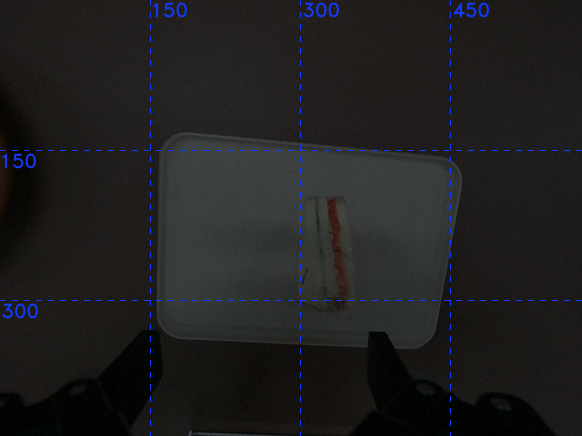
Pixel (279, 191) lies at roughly 44.5 centimetres from the camera.
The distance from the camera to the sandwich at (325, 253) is 40.0 centimetres.
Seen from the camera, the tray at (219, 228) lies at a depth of 44.8 centimetres.
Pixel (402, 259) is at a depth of 47.4 centimetres.
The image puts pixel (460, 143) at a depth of 45.0 centimetres.
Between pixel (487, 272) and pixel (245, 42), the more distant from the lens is pixel (487, 272).
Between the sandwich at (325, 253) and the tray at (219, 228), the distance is 14.1 centimetres.
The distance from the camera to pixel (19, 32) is 39.2 centimetres.
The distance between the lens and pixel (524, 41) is 43.2 centimetres.
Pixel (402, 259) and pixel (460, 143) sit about 16.8 centimetres from each other.
